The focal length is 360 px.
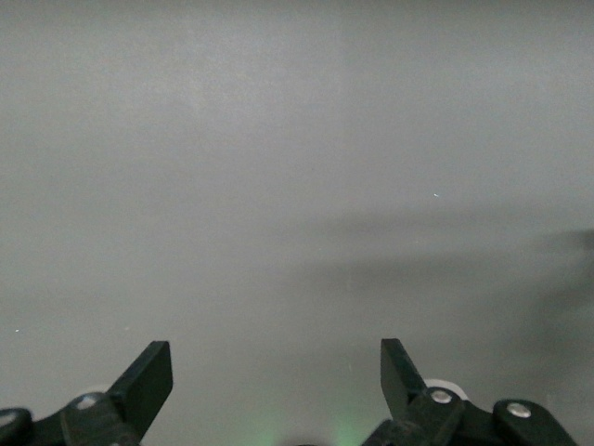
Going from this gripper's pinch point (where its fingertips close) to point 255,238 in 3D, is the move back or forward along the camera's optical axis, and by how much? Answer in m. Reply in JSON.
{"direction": "forward", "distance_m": 0.407}

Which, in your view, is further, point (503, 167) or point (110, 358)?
point (110, 358)

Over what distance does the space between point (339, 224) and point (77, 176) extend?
0.41m

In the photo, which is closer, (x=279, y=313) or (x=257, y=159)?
(x=257, y=159)

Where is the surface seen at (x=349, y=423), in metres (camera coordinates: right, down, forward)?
(0.091, 0.361, 0.658)

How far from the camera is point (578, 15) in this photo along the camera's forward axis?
49.4cm

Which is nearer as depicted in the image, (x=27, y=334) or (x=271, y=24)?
(x=271, y=24)

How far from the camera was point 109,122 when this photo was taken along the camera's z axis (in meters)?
0.53

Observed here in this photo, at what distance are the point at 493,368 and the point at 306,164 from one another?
48.5 cm

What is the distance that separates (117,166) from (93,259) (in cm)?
16.0

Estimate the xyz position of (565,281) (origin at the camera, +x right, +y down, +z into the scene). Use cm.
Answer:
(44.0, 8.9, 59.0)

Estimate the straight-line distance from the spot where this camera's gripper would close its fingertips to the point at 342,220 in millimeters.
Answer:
414

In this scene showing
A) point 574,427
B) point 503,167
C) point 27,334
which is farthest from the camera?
point 574,427

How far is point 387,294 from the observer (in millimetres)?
595

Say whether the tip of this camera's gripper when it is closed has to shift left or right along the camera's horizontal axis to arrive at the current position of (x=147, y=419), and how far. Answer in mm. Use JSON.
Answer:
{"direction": "left", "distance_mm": 44}

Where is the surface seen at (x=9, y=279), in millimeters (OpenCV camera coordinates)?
(-478, 86, 587)

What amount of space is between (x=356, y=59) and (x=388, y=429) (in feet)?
1.68

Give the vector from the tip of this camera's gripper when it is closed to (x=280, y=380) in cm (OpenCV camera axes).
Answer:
(-2.4, 20.9, 47.1)

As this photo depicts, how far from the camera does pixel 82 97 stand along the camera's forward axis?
519 mm

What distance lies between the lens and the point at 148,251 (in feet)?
1.89

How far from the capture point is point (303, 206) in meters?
0.56

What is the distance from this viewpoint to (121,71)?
1.675 feet

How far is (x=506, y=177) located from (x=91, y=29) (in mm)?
641

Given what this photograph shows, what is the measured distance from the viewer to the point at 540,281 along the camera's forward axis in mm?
590

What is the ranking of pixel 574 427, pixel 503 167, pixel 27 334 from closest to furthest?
pixel 503 167 → pixel 27 334 → pixel 574 427

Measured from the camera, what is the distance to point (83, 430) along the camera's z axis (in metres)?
0.09

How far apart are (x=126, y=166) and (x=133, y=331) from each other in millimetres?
279
